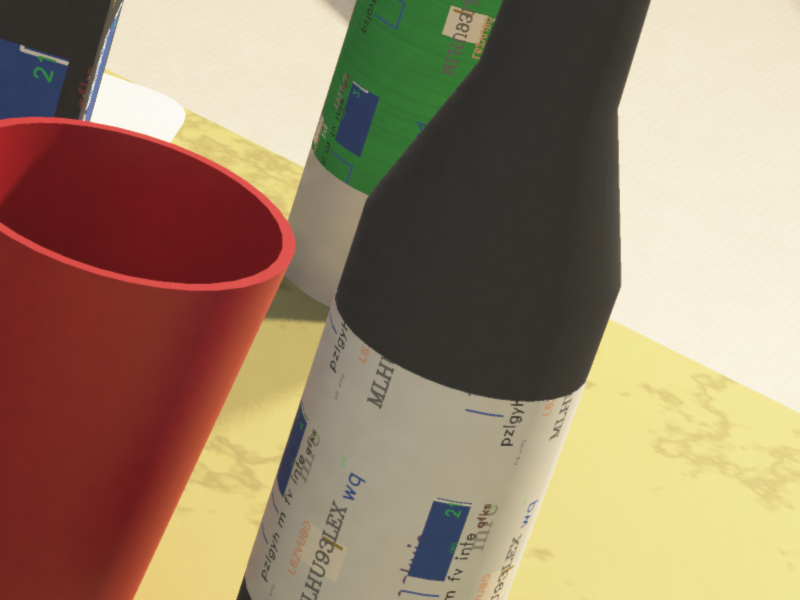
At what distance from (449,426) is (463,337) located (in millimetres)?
22

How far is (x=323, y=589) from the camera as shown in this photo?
688mm

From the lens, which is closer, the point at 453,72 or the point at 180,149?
the point at 180,149

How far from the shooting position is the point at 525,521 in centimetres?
69.1

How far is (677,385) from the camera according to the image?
0.977 m

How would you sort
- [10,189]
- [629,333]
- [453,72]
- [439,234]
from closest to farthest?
[439,234] < [10,189] < [453,72] < [629,333]

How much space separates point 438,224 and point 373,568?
8.2cm

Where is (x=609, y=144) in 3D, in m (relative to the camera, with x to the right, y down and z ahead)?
(0.045, -0.034, 0.659)

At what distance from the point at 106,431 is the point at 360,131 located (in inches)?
9.82

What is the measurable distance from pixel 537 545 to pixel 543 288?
21.3 cm

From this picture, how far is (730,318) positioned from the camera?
295.5cm

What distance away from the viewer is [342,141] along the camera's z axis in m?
0.937

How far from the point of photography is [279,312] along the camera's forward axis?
3.078 feet

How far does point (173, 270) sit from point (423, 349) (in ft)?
0.384

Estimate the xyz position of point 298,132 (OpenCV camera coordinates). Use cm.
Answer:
(-10.1, -16.7, 304.6)

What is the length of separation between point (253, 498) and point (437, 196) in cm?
19.8

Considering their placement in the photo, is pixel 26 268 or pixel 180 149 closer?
pixel 26 268

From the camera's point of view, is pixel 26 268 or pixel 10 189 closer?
pixel 26 268

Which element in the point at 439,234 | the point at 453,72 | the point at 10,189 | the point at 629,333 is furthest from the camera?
the point at 629,333

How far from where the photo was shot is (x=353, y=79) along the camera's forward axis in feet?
3.056

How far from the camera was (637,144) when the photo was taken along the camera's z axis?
3.299 metres

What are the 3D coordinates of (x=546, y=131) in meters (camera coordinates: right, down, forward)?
(0.031, -0.036, 0.649)

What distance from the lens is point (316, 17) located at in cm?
335.2
